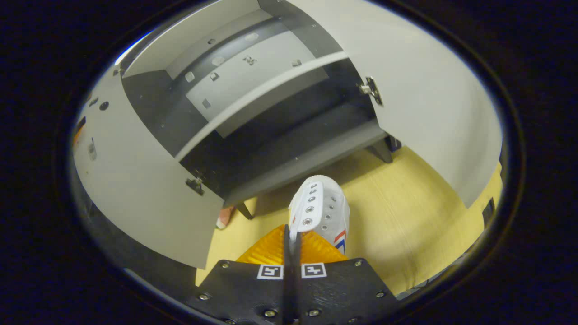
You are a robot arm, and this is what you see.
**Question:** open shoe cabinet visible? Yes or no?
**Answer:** yes

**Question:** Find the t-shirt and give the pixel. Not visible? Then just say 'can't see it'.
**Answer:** can't see it

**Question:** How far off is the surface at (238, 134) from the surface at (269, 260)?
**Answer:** roughly 621 mm

